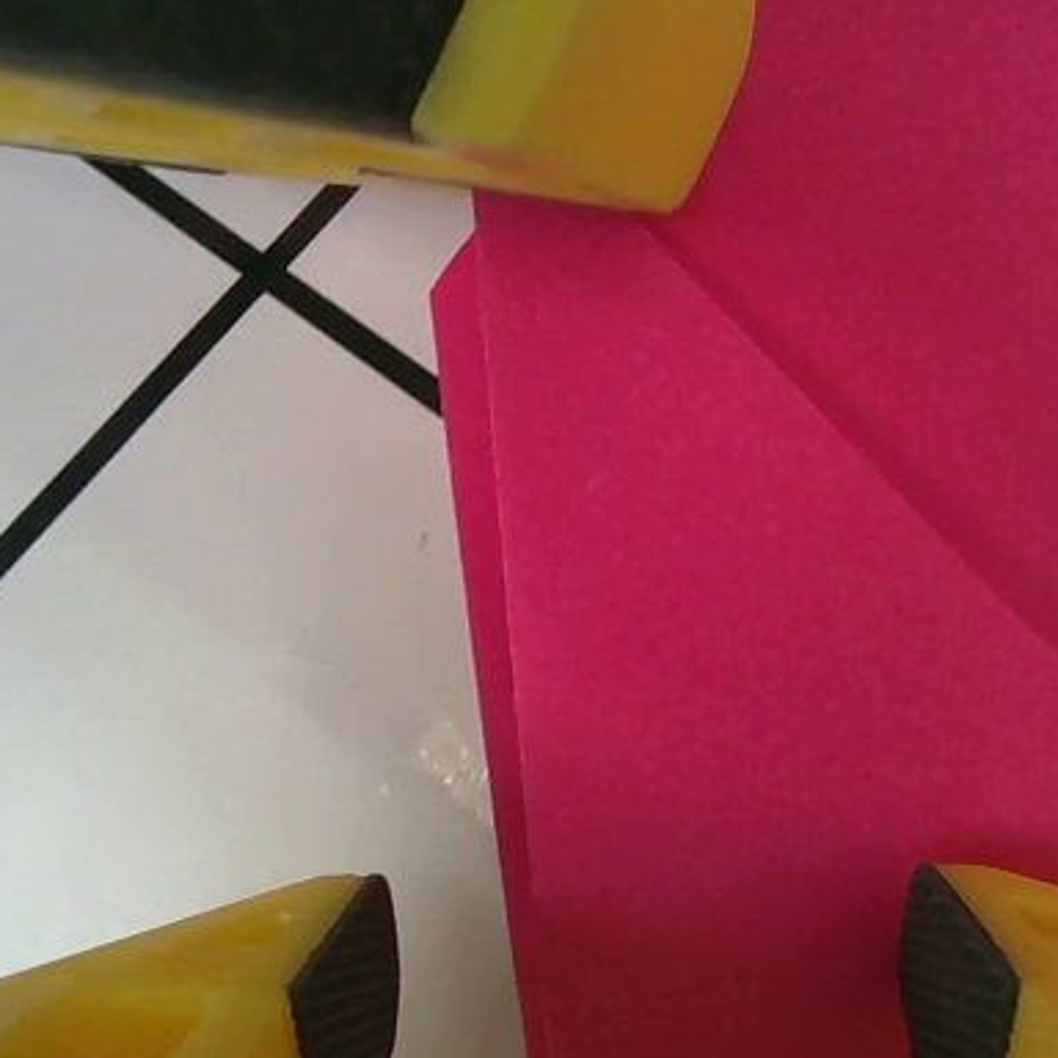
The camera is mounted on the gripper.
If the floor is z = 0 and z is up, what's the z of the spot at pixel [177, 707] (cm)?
0.0
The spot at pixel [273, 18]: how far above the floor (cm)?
8.6
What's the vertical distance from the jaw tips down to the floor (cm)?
2.3
